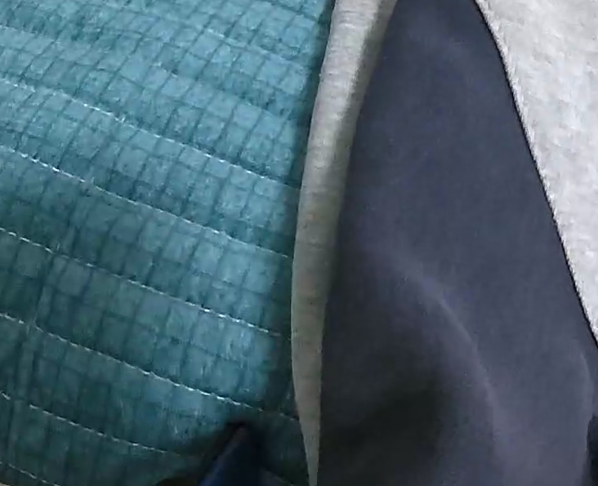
| camera depth of the point at <129, 58> (m) | 0.13 |
| further back: the point at <519, 366> or the point at <229, 136> | point at <229, 136> |
| the point at <401, 5> range from camera (m) | 0.12 |
| camera range to the point at <390, 453> (m) | 0.09 |
| closest between the point at <470, 423> and the point at <237, 58> | point at <470, 423> |
| line length the point at <237, 58> to the point at <390, 453> (m) | 0.11 |
